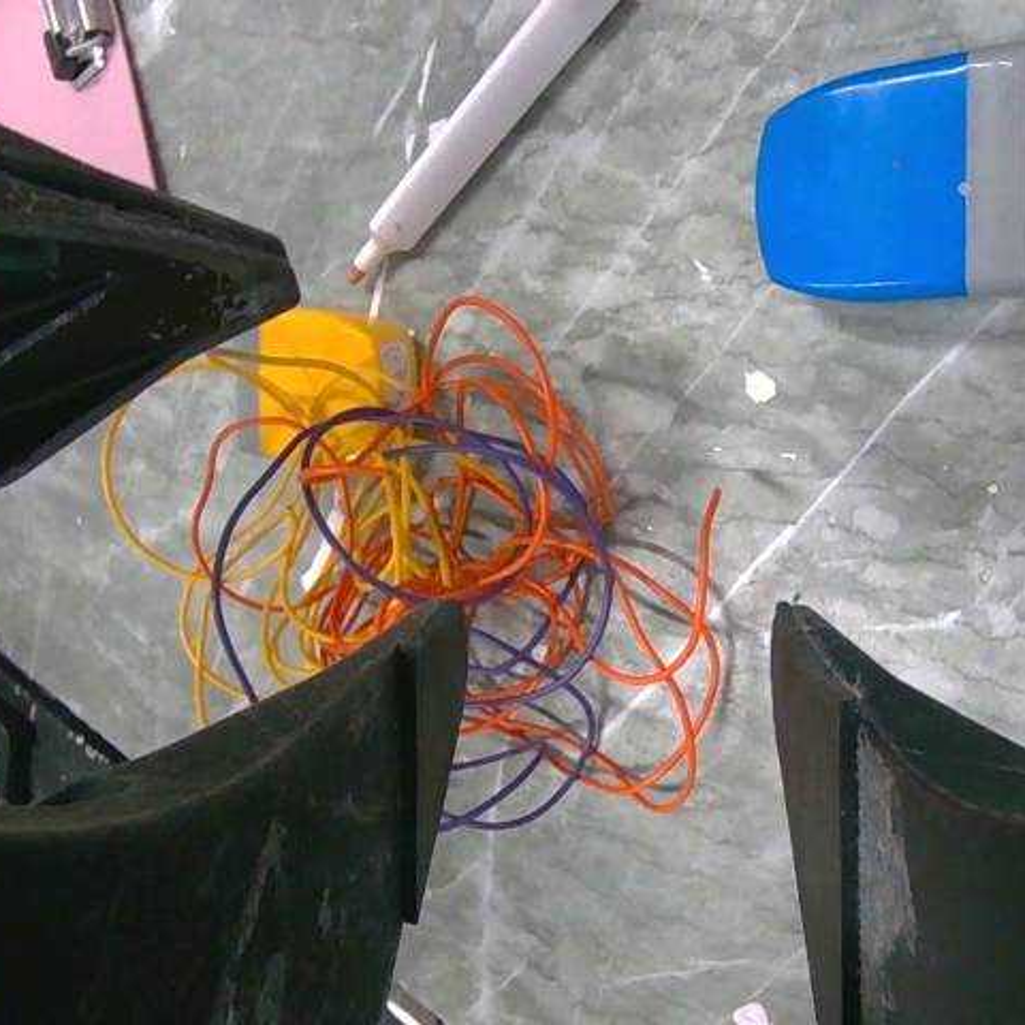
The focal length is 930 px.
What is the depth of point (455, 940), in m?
0.284
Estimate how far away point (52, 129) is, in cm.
31.9
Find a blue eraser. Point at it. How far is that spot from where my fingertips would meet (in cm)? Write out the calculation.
Where the fingertips would meet: pixel (617, 625), depth ≈ 14.9 cm
Blue eraser: pixel (897, 150), depth ≈ 17.0 cm
Forward = object depth − fingertip depth = 17.0 − 14.9 = 2.1 cm
Right of the fingertips ≈ 5.1 cm
Down from the fingertips ≈ -8.4 cm
Total distance = √(forward² + right² + down²) = √(2.1² + 5.1² + (-8.4)²) = 10.0 cm
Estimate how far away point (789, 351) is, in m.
0.207
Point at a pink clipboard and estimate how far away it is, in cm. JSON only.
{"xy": [16, 97], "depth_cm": 32.7}
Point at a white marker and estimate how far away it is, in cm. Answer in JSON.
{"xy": [545, 43], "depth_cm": 21.6}
